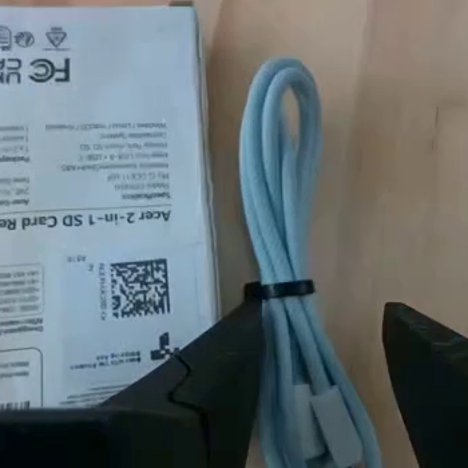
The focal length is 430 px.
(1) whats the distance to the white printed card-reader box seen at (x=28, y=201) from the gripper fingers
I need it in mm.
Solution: Roughly 76 mm.
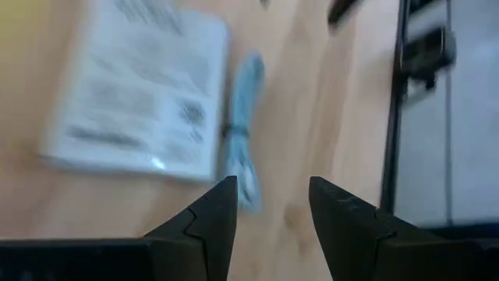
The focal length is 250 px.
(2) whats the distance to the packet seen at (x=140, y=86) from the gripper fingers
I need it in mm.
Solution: Roughly 99 mm.
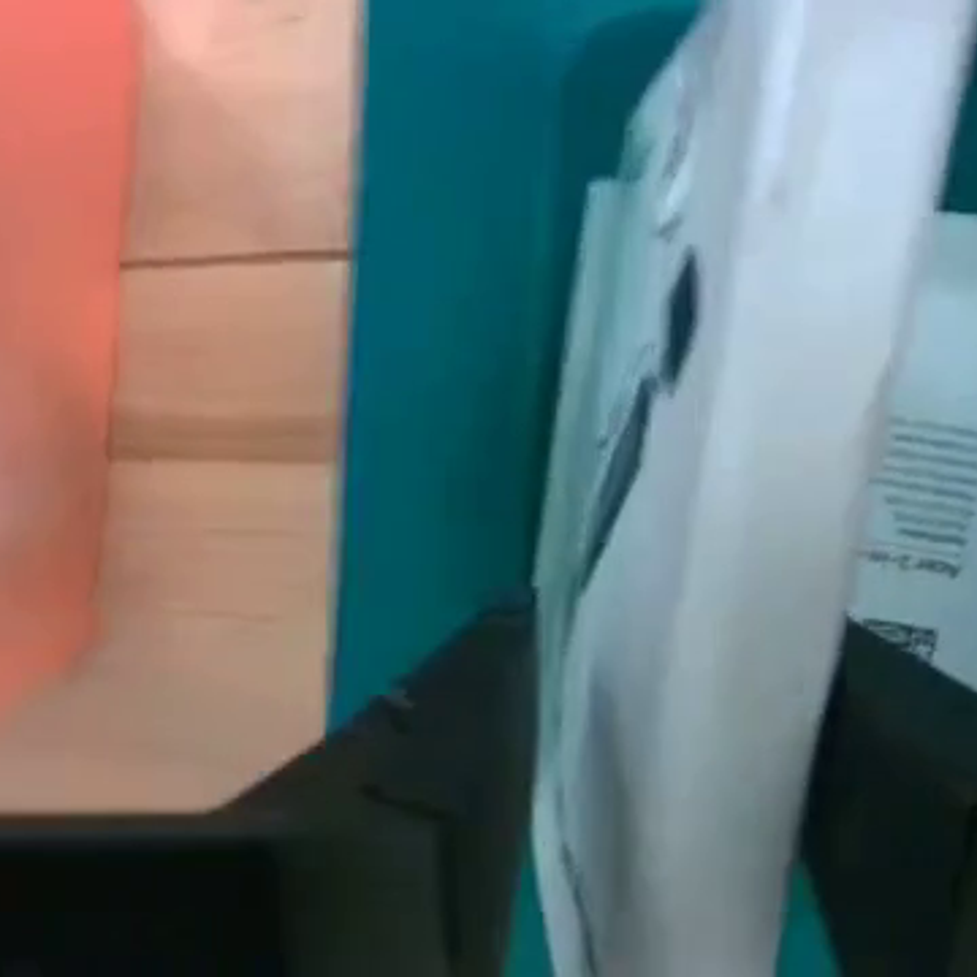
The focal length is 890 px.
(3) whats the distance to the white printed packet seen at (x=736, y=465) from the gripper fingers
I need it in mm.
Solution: Roughly 37 mm.
